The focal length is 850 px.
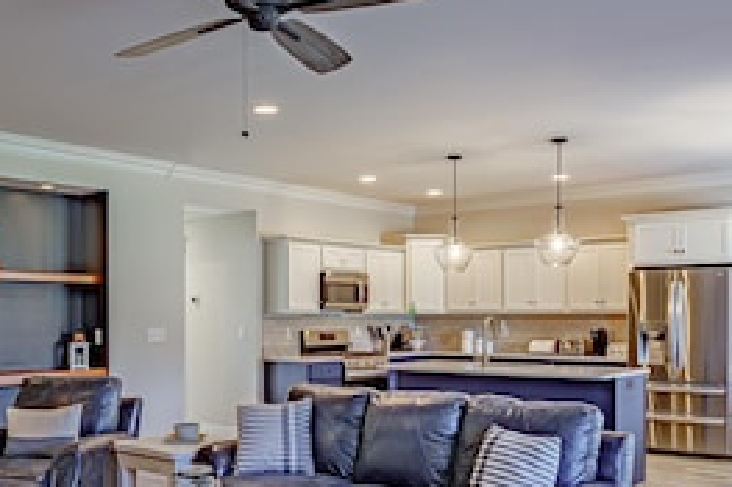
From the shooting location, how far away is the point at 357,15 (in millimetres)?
4095

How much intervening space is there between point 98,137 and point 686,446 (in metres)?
5.85

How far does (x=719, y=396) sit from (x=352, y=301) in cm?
362

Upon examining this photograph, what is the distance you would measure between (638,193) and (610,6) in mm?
5250

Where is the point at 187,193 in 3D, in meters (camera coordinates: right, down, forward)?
(-1.65, -0.43, 7.81)

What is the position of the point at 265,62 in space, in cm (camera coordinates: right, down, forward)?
(-56, -95, 474)

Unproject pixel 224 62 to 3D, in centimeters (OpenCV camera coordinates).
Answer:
(-78, -95, 471)

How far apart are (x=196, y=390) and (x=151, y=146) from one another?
3366 millimetres

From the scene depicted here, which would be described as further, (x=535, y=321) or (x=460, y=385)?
(x=535, y=321)

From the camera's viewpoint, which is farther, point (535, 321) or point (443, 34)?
point (535, 321)

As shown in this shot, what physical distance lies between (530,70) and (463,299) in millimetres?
5100

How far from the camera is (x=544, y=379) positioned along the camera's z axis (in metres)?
6.02

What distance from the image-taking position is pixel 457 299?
32.5 feet

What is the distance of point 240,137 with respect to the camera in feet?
21.6

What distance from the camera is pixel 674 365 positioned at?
805 centimetres

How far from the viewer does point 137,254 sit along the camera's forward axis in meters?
7.22

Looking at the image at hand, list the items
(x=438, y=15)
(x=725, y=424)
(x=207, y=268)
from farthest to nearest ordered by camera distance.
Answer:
(x=207, y=268), (x=725, y=424), (x=438, y=15)

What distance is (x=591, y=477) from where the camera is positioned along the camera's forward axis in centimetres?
385

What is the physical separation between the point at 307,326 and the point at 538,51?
16.9 ft

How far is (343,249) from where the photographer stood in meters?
9.21

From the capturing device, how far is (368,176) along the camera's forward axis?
8.42m

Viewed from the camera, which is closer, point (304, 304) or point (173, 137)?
point (173, 137)

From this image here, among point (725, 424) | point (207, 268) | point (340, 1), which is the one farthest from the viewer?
point (207, 268)
